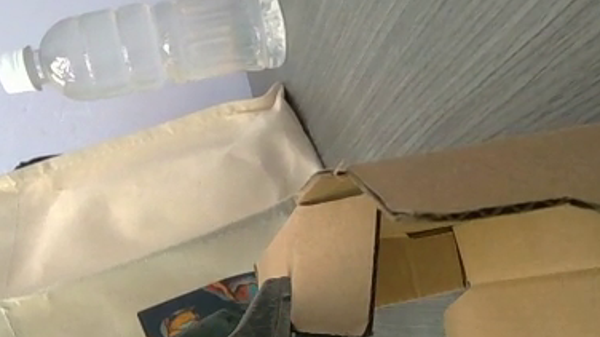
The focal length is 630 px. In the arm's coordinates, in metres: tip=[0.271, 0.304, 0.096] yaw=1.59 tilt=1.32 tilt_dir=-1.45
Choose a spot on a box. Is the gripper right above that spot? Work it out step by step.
Box: pixel (575, 233)
Where the gripper would land: (597, 232)
Gap right in the picture ≈ -0.005 m
Gap up in the picture ≈ -0.008 m
Picture right, in the arm's axes = (cos(yaw), sin(yaw)) = (cos(1.59), sin(1.59)) = (-0.019, 1.000)
Picture up, in the arm's axes = (-sin(yaw), cos(yaw)) = (-1.000, -0.019)
Move = gap right × picture right + gap up × picture up = -0.005 × (-0.019, 1.000) + (-0.008) × (-1.000, -0.019) = (0.008, -0.005) m
Target = tip + move = (0.271, 0.304) + (0.008, -0.005) = (0.279, 0.299) m
Length of the move = √(0.008² + (-0.005)²) = 0.009 m
Lined up (within 0.02 m)? 0.009 < 0.02, so yes
